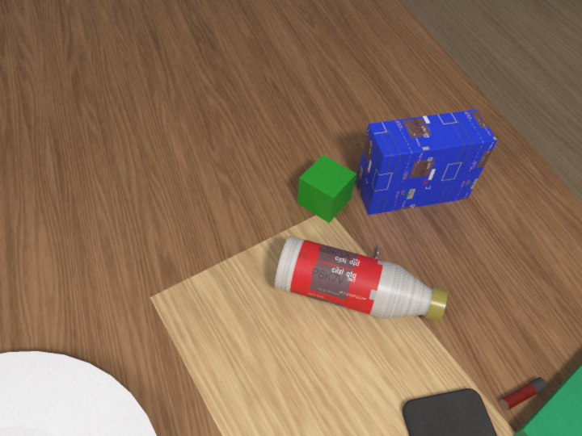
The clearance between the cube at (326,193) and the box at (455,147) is 12 mm.
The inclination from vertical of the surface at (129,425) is 72°.
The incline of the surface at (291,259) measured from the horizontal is 22°.
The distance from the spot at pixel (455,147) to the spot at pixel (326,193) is 133 mm.
